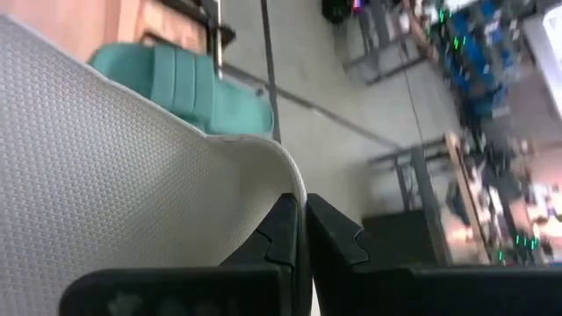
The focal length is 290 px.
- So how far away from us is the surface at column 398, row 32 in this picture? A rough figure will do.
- It's roughly 3.12 meters from the lens.
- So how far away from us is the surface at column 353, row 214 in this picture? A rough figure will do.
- It's roughly 2.53 meters from the lens.
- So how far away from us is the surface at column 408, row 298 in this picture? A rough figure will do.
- It's roughly 0.04 meters from the lens.
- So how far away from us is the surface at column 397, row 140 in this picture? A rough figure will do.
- It's roughly 3.83 meters from the lens.
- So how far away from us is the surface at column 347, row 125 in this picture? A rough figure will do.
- It's roughly 2.94 meters from the lens.
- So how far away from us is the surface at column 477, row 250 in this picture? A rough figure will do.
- It's roughly 2.41 meters from the lens.
